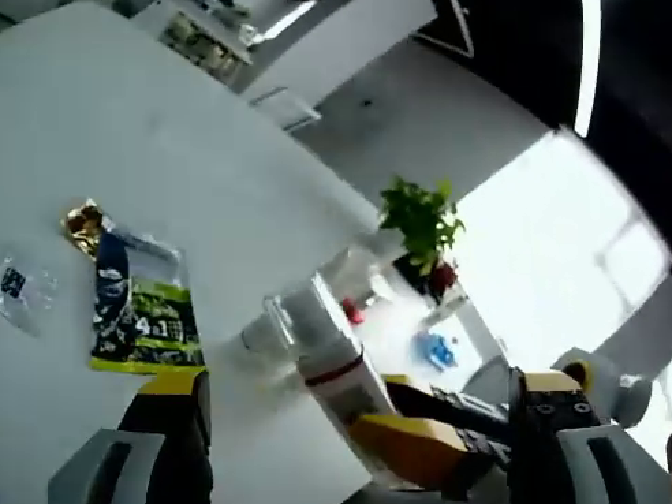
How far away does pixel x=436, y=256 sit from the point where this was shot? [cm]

Roughly 103.1 centimetres from the viewpoint.

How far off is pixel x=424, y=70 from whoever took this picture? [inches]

Roughly 107.8 inches from the viewpoint.

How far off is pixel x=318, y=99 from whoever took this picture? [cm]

Close to 267.0 centimetres.

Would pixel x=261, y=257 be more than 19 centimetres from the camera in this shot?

yes

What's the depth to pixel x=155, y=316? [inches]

About 9.2 inches from the camera.

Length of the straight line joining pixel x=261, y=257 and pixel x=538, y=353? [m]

Just about 2.270 metres.

